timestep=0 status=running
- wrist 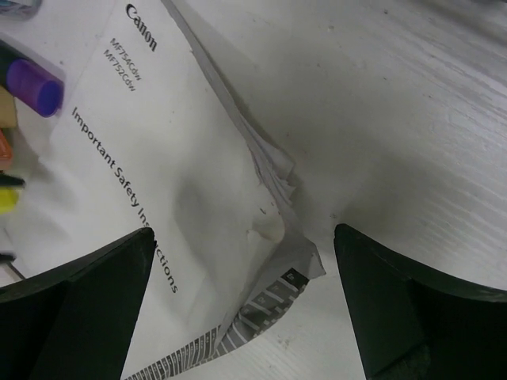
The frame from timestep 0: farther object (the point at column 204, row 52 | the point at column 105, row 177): The point at column 105, row 177
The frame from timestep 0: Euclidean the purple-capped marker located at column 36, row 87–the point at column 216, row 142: 12.5 cm
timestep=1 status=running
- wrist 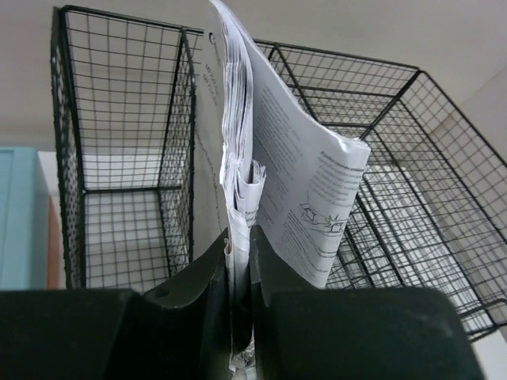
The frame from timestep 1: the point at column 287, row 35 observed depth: 38.5 cm
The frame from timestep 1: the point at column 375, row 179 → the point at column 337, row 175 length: 56.4 cm
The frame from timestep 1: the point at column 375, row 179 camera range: 63.3 cm
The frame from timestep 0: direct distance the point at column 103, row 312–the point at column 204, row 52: 12.4 cm
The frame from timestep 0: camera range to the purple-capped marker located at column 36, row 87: 19.3 cm
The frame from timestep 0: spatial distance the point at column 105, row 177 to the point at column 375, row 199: 17.2 cm
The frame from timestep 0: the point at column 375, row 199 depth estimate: 14.0 cm
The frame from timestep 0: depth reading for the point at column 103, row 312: 9.9 cm
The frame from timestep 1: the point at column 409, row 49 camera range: 44.7 cm
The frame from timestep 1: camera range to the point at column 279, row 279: 8.4 cm
